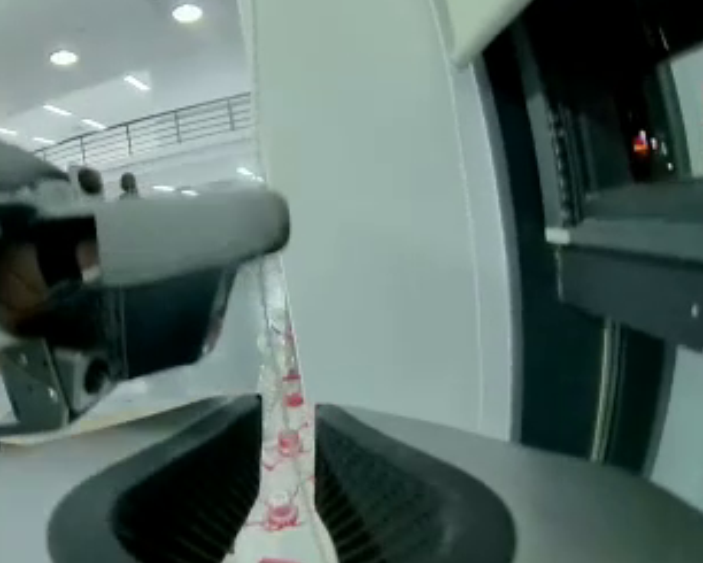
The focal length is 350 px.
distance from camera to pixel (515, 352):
0.382 meters
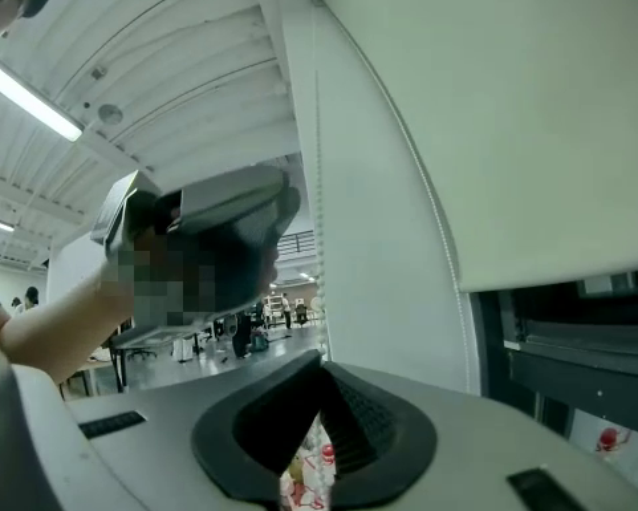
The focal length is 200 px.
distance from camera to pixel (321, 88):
0.413 meters
